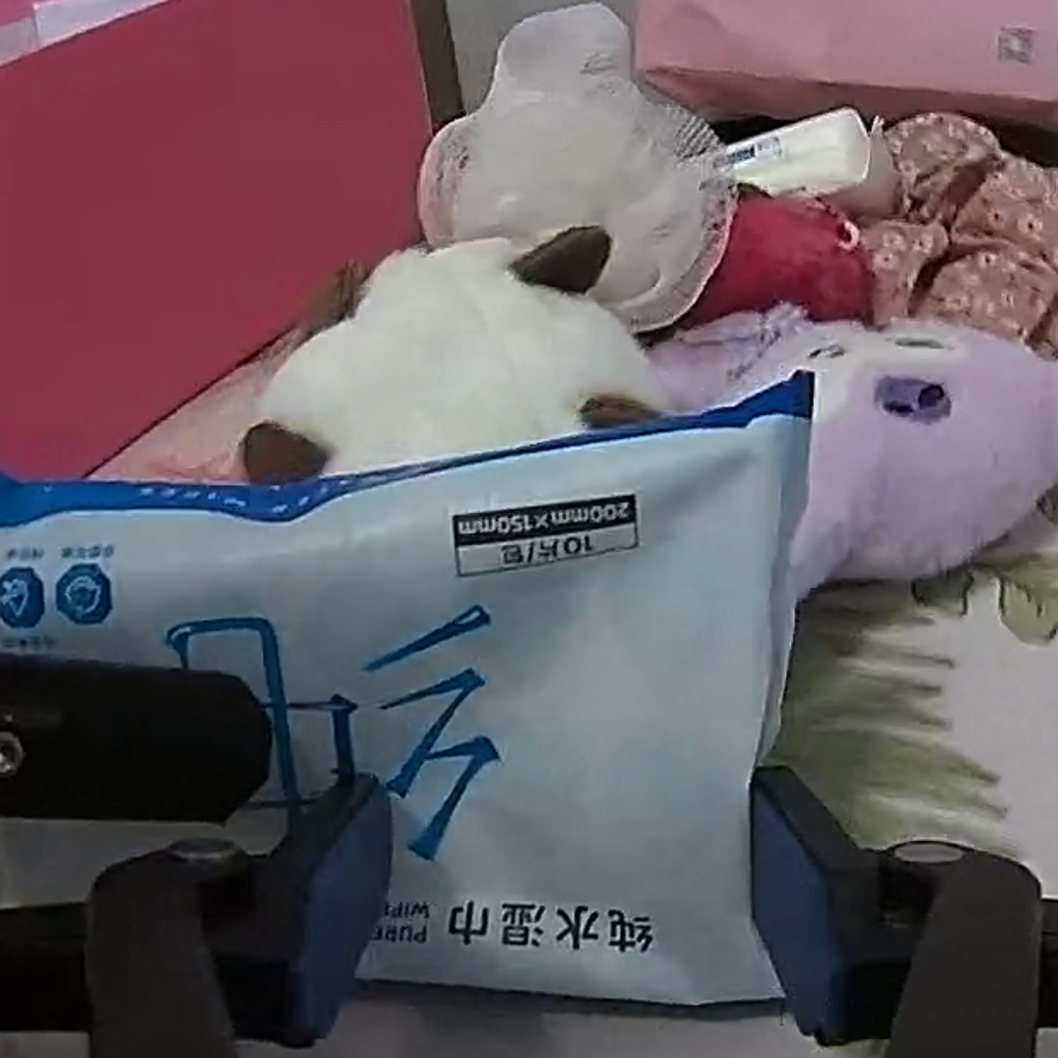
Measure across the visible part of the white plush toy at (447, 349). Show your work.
Real span ~ 6.0 cm
Endpoints: (272, 377), (621, 322)
Span in the image = sqrt((621 - 272)**2 + (377 - 322)**2) = 353 px
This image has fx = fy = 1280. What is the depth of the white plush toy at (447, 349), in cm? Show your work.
Depth = focal length * real span / span in the image = 1280 * 6.0 / 353 = 21.8 cm
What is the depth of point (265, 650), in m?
0.145
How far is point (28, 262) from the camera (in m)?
0.287
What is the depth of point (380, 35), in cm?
39.3
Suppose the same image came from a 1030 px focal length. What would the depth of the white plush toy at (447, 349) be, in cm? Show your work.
Depth = focal length * real span / span in the image = 1030 * 6.0 / 353 = 17.5 cm
